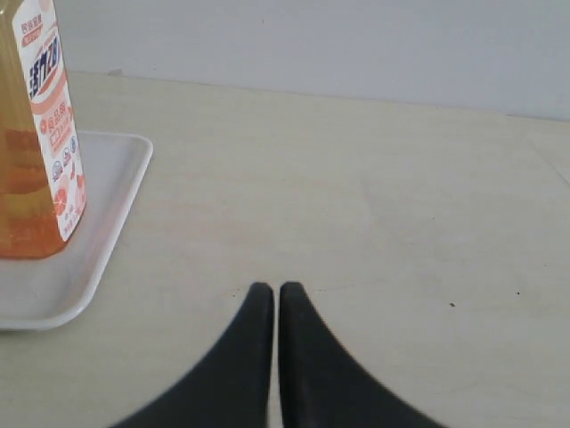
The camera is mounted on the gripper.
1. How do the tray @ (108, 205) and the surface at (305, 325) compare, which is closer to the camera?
Closer: the surface at (305, 325)
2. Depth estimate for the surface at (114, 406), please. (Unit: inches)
It's about 10.4 in away.
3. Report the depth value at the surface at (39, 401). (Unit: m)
Roughly 0.261 m.
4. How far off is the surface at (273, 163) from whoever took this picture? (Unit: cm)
I'd estimate 50.6 cm.
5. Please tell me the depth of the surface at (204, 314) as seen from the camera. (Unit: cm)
Estimated at 32.4 cm.
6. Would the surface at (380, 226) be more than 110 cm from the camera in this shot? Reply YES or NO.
NO
